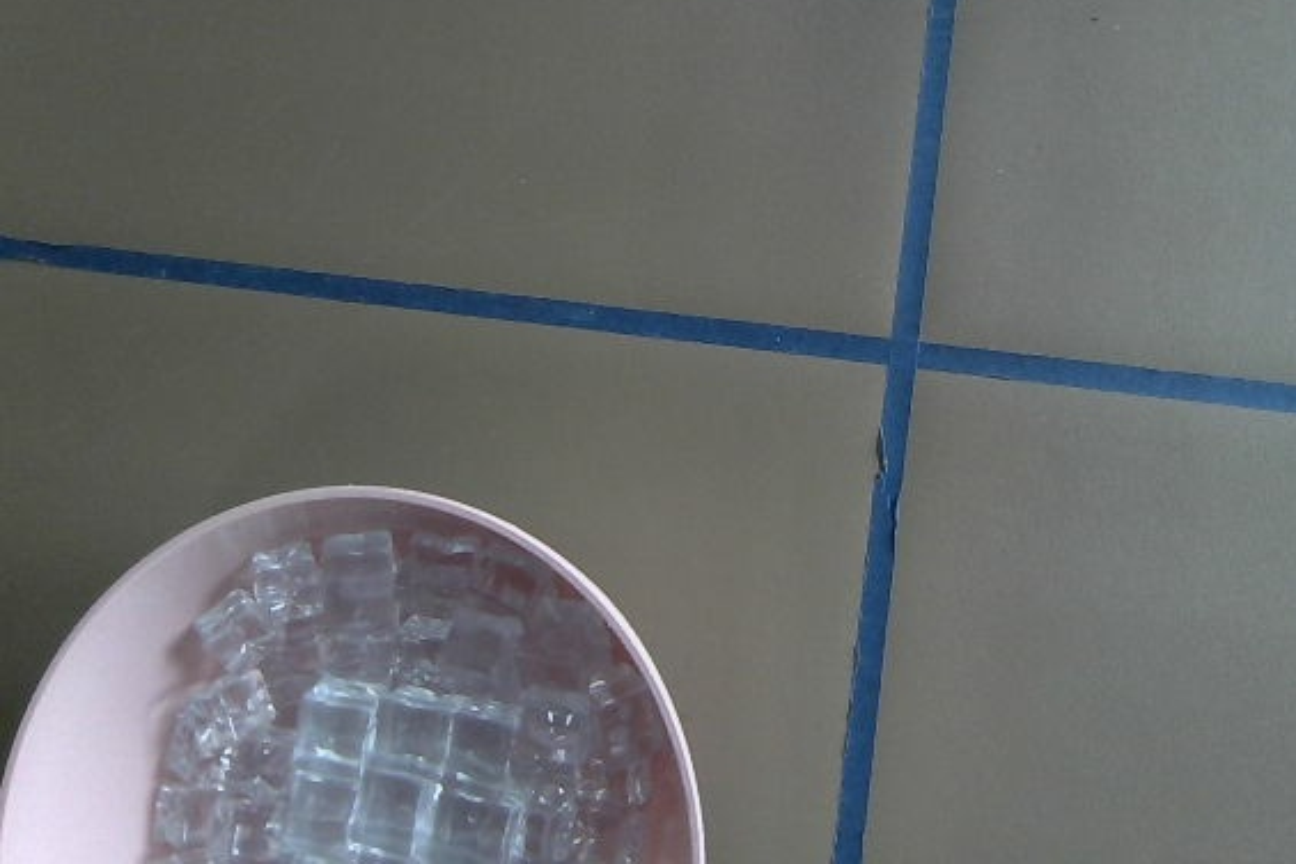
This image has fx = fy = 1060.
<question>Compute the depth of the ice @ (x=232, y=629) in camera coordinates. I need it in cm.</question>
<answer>Approximately 34.5 centimetres.</answer>
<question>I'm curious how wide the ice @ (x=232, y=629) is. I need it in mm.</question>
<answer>It measures about 23 millimetres.</answer>
